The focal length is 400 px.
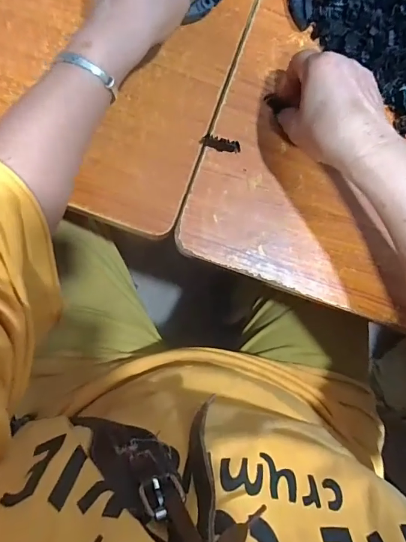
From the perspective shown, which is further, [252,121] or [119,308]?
[119,308]

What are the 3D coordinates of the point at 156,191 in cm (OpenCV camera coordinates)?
(-4.4, -7.5, 37.0)

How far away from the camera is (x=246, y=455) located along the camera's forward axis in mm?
265

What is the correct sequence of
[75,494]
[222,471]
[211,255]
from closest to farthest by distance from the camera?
[75,494]
[222,471]
[211,255]

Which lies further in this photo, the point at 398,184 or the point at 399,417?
the point at 399,417

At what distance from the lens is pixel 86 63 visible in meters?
0.279

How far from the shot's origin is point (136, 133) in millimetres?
371

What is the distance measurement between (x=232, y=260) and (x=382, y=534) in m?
0.223

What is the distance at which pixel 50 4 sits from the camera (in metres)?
0.374

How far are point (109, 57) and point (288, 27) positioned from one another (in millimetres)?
209

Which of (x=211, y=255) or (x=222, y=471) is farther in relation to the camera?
(x=211, y=255)

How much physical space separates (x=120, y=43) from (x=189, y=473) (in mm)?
297

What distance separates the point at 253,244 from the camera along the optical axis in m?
0.374

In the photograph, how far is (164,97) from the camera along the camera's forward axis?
0.376m

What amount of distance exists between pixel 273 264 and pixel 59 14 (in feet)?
1.038

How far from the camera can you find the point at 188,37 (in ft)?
1.246

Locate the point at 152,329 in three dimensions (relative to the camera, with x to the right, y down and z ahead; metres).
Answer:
(-0.066, 0.075, 0.522)

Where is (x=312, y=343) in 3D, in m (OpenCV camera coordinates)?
(0.129, 0.084, 0.472)

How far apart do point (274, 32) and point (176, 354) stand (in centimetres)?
34.8

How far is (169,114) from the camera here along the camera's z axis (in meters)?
0.376

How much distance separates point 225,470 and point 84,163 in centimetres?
27.4

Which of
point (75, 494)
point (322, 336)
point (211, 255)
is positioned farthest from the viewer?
point (322, 336)

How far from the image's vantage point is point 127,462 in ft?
0.801
